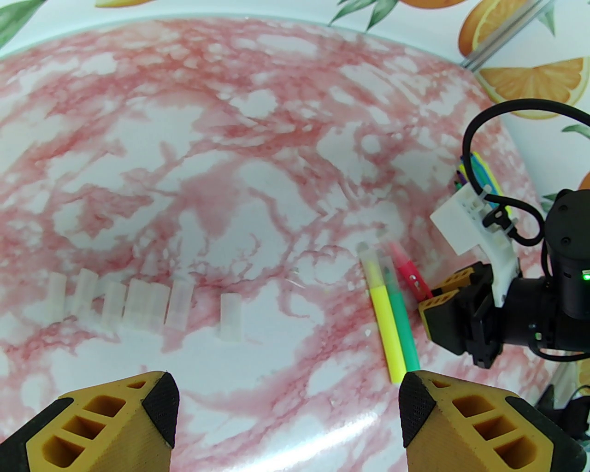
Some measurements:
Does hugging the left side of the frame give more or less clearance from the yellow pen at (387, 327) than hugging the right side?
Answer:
More.
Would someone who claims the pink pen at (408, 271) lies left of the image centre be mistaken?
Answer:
Yes.
